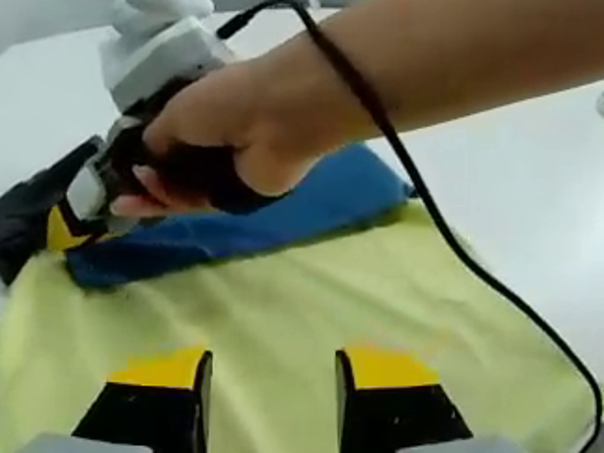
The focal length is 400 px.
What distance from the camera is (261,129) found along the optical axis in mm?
168

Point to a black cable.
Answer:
[485, 271]

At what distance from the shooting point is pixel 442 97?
0.469 feet

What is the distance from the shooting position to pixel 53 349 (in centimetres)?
20.3

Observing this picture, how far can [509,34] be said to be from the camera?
0.383 ft

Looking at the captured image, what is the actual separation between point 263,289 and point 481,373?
0.505 ft

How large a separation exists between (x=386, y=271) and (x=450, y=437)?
215mm

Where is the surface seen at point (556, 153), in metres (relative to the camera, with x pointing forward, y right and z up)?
(0.463, 0.357, 0.088)

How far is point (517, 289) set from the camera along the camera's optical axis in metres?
0.276

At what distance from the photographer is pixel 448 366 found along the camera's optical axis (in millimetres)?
224

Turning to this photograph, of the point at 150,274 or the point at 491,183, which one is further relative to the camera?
the point at 491,183

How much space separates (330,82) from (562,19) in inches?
3.78

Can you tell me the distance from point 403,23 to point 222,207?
0.131 m

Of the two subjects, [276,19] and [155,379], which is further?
[276,19]

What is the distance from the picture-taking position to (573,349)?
23.1cm

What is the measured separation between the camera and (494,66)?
0.417 feet

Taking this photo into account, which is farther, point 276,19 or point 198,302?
point 276,19

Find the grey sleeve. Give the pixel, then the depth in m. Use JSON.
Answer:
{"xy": [28, 219], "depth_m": 0.255}

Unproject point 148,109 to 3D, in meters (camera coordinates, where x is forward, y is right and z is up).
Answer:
(0.191, -0.081, 0.061)

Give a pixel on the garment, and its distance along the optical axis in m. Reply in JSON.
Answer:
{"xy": [280, 308], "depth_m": 0.252}
